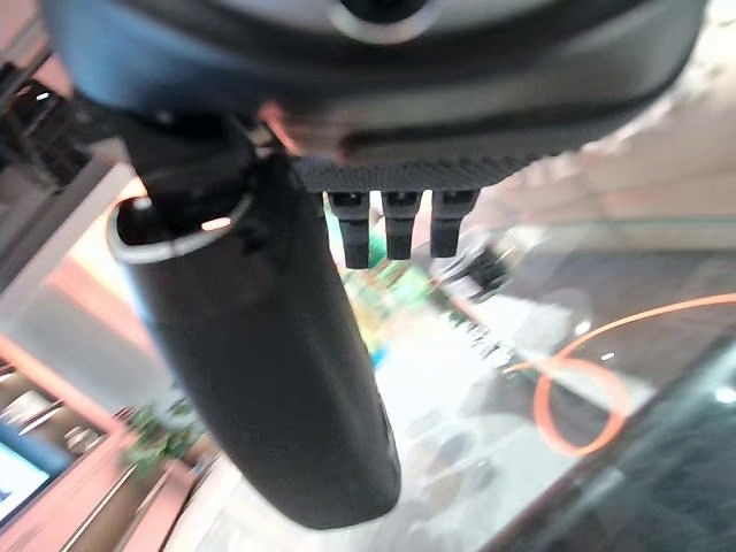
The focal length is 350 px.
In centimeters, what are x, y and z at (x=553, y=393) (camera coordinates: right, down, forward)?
(14.4, 8.3, 26.6)

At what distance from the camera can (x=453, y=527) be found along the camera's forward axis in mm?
257

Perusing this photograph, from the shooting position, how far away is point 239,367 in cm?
6.4

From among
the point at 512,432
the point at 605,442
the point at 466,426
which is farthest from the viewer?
the point at 466,426

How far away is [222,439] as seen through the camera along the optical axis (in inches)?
2.96

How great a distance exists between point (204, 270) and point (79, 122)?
0.026 metres

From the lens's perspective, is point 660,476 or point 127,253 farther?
point 660,476

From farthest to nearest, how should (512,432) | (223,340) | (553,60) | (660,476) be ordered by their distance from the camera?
(512,432), (660,476), (223,340), (553,60)

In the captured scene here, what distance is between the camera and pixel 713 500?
15.0 cm

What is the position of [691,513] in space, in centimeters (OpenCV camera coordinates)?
(14.7, 10.3, 15.3)

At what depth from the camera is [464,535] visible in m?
0.245

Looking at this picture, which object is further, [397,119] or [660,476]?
[660,476]

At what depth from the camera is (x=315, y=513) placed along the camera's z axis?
0.094 meters

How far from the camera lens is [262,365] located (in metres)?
0.065

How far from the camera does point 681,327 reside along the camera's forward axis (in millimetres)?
222

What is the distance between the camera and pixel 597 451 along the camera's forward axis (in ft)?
0.686

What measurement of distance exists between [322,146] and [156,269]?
0.101 feet

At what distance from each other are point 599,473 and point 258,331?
230 mm

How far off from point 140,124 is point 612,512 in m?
0.250

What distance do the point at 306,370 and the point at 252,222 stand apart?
0.031 m

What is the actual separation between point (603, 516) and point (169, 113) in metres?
0.249

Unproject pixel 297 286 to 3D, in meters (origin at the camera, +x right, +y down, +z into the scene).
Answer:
(-0.012, 0.000, 0.061)

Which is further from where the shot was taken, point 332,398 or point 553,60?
point 332,398
